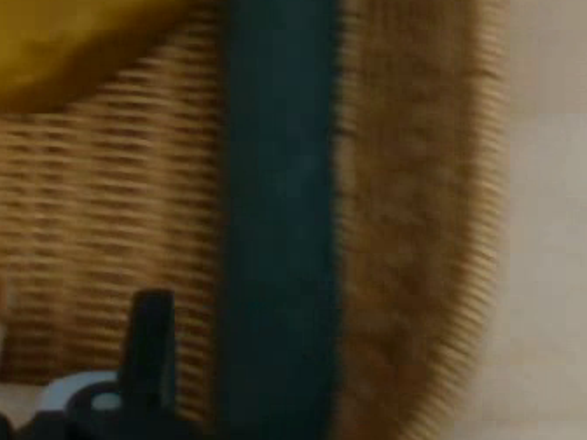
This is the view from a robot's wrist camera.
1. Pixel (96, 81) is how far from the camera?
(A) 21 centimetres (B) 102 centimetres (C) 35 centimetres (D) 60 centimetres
(C) 35 centimetres
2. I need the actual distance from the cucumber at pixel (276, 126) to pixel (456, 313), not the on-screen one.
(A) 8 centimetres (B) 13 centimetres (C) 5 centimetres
(A) 8 centimetres
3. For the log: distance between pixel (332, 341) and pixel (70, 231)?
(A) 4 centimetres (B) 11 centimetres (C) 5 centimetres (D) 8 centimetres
(B) 11 centimetres
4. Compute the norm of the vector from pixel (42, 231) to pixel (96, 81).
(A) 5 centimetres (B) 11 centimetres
(A) 5 centimetres
